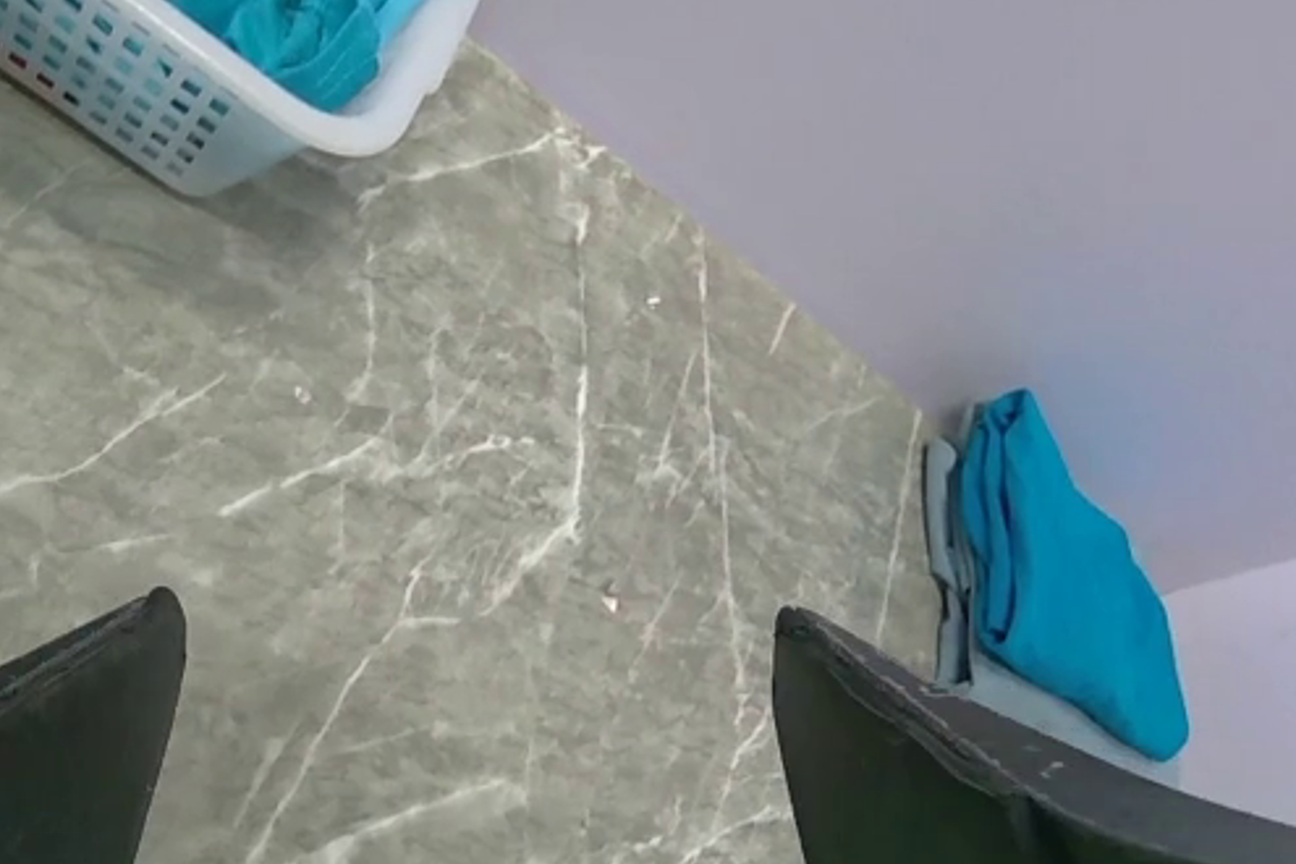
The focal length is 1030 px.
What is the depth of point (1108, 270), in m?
0.631
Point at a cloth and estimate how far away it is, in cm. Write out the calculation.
Location: (1069, 613)
Opposite edges: (971, 434), (1134, 747)
Size in the image = √((1134 − 971)² + (747 − 434)²) = 353 px
True size ≈ 24.1 cm
Distance = focal length × true size ÷ size in the image = 1030 × 24.1 ÷ 353 = 70.3 cm
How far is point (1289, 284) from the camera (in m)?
0.612
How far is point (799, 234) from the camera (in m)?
0.653
